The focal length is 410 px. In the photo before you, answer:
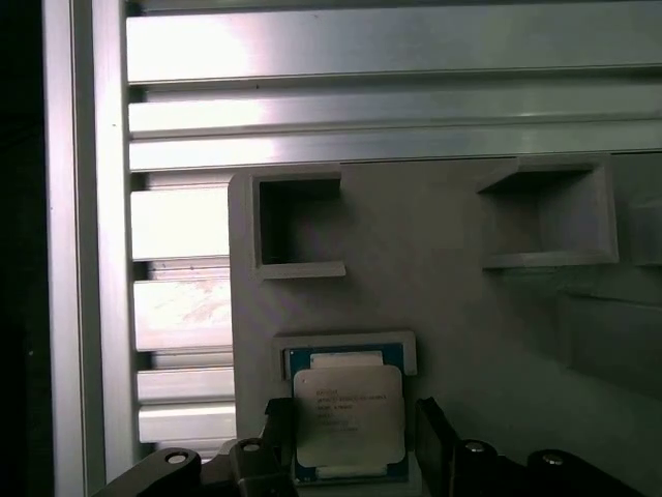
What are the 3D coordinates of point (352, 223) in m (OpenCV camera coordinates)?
(0.010, -0.013, 0.178)

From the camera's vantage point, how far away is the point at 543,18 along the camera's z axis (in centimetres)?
18.8

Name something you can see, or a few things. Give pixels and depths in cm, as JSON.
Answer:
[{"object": "small square silver-topped cpu", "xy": [350, 413], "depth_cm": 15.8}, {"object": "fixture", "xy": [444, 279], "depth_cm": 17.7}]

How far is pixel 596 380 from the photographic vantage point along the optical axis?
0.177 metres

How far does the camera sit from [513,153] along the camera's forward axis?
0.186 meters

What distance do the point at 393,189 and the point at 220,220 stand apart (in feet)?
0.254

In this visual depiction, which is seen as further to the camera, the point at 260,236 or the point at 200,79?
the point at 200,79

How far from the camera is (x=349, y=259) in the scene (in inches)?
6.96

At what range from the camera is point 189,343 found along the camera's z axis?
181mm

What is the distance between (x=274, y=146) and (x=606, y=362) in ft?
0.524

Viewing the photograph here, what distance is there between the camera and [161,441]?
0.586ft

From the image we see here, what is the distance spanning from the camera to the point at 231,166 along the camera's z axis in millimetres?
185

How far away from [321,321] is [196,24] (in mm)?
145

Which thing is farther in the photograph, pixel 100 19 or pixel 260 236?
pixel 100 19

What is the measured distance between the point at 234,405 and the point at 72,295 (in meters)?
0.086

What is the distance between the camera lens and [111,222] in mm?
182

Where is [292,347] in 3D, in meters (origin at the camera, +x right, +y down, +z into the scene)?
(-0.015, 0.038, 0.163)

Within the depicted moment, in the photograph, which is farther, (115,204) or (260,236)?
(115,204)
